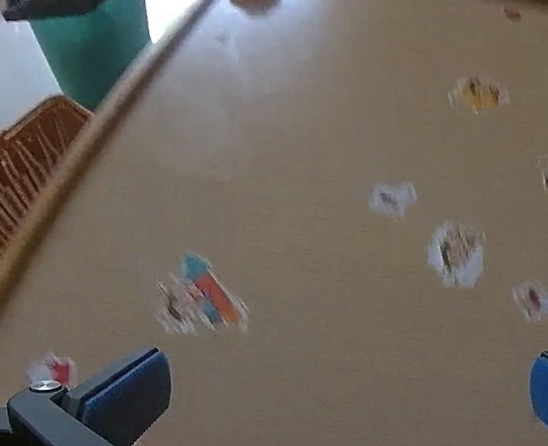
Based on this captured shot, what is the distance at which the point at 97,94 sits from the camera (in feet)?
3.302

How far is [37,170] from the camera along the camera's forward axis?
0.767 m

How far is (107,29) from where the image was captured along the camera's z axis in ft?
2.920

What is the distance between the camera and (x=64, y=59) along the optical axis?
94.4 cm

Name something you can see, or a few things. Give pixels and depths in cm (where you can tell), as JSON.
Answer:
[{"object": "tabletop", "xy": [438, 61]}, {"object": "green bin", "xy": [93, 31], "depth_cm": 88.6}]
